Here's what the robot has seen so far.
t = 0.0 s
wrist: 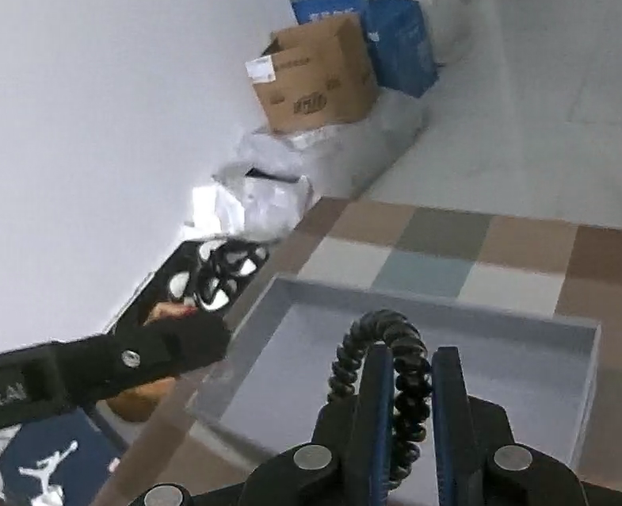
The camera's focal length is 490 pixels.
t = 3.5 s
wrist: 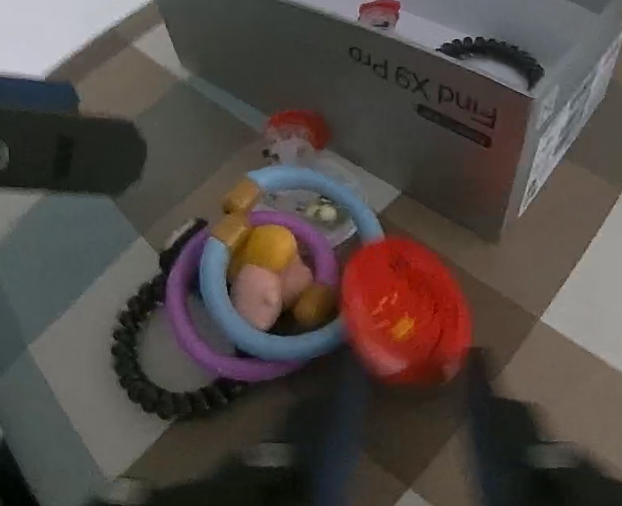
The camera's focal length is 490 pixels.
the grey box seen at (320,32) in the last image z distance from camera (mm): 135
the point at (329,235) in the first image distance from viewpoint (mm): 390
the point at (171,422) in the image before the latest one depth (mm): 316
